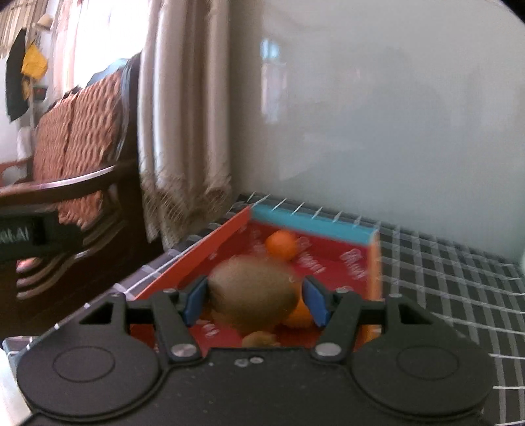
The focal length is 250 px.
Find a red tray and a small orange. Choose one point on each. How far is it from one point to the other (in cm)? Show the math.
Red tray: pixel (338, 262), depth ~ 29.5 cm
Small orange: pixel (281, 244), depth ~ 28.8 cm
Gap across the image ~ 7.7 cm
Depth gap = 29.5 - 28.8 = 0.7 cm
Straight-line distance = sqrt(gap across the image**2 + depth gap**2) = sqrt(7.7**2 + 0.7**2) = 7.7 cm
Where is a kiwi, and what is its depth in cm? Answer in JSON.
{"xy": [254, 293], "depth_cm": 12.0}
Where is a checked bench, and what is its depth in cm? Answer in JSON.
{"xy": [443, 279], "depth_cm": 27.1}
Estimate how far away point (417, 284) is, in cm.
26.5
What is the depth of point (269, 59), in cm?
44.4
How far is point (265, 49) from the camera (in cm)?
43.7
